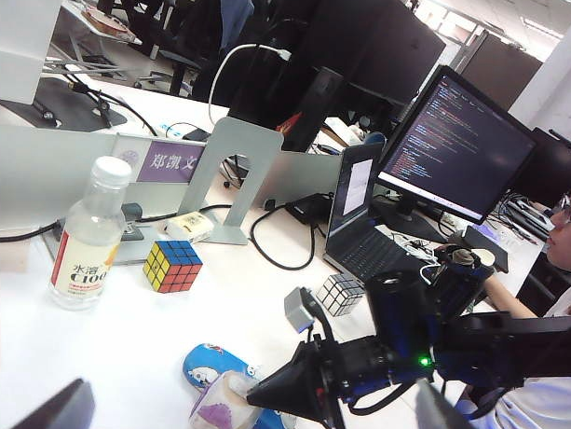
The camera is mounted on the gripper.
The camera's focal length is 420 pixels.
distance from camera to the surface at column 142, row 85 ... 3.72m
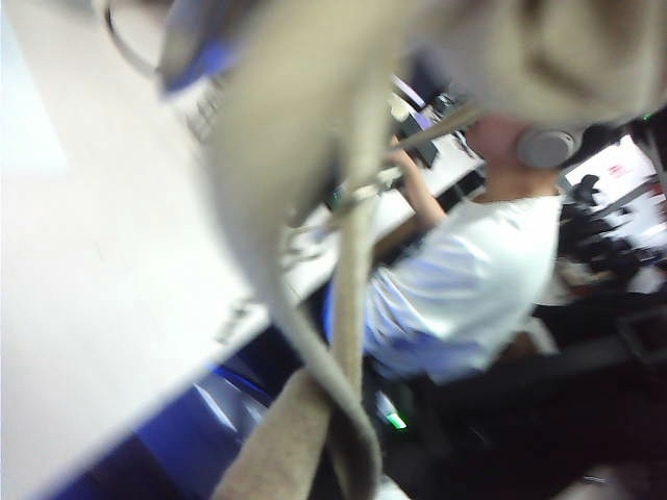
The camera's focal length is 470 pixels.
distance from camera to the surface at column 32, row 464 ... 0.33m
